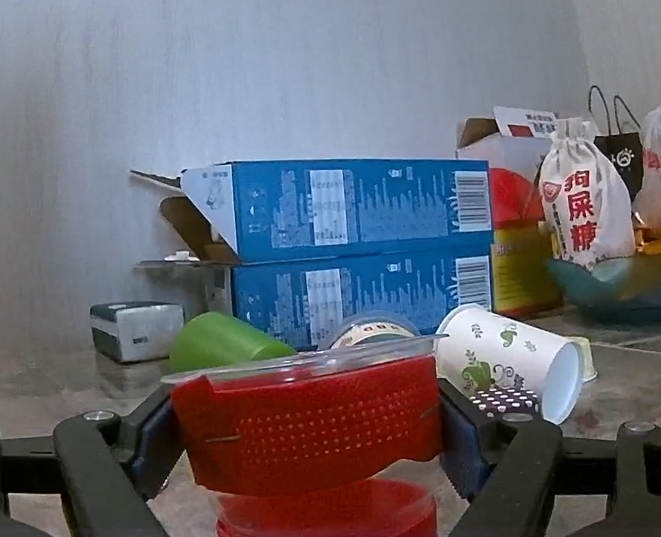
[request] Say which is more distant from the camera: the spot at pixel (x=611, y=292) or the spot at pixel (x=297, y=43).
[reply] The spot at pixel (x=297, y=43)
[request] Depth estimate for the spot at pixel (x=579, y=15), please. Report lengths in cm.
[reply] 105 cm
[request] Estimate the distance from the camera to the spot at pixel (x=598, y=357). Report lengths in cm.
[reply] 43 cm
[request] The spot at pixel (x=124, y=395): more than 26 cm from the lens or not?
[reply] Yes
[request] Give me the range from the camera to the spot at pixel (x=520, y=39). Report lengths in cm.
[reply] 100 cm
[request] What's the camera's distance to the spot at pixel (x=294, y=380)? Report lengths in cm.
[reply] 11 cm
